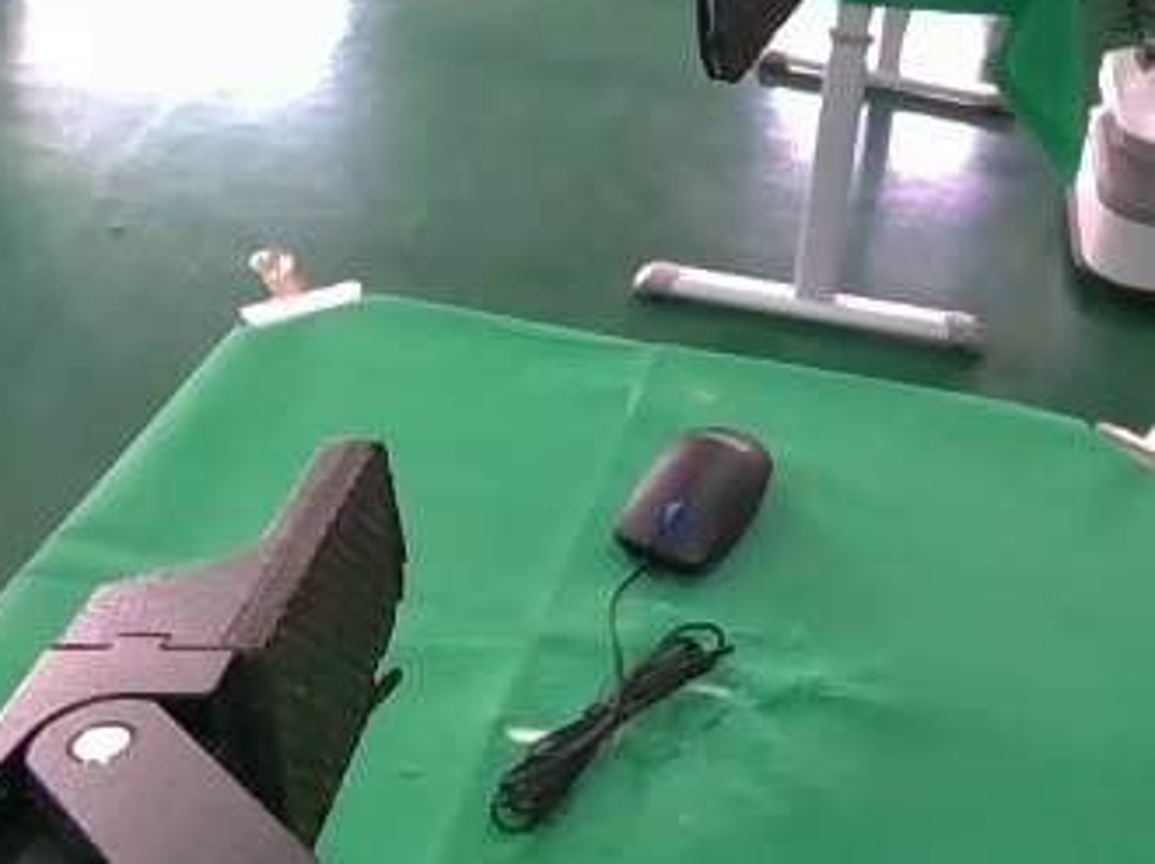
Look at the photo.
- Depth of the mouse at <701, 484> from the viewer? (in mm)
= 800
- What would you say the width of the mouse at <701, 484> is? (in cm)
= 6.0
